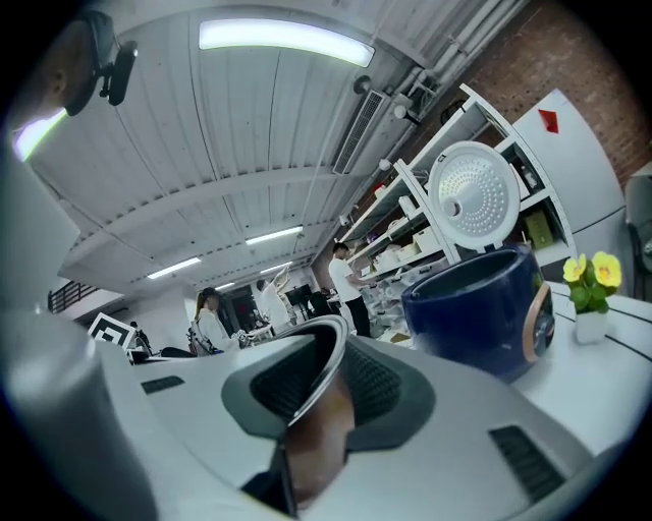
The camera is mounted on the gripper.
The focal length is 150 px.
Input: Could you check which is nearer to the camera, the point at (413, 137) or the point at (364, 188)?
Output: the point at (413, 137)
Input: Which is more close to camera, the point at (186, 259) or the point at (207, 203)?
Output: the point at (207, 203)
Input: If I drew a straight line from the point at (364, 188) to the point at (207, 203), how long would it be? Roughly is fine.
Output: about 2.6 m
Input: The point at (186, 259) to the point at (349, 201), how far? Roughly is fine.
Output: about 3.5 m
Input: How much distance separates the camera from the point at (421, 307)? Roughly is fine.
Output: about 0.2 m
Input: Can you measure the point at (413, 137) to the point at (421, 307)? Roughly is fine.
Output: about 2.4 m
Input: distance from camera to the point at (349, 201)? Roughly is fine.
Output: about 3.2 m
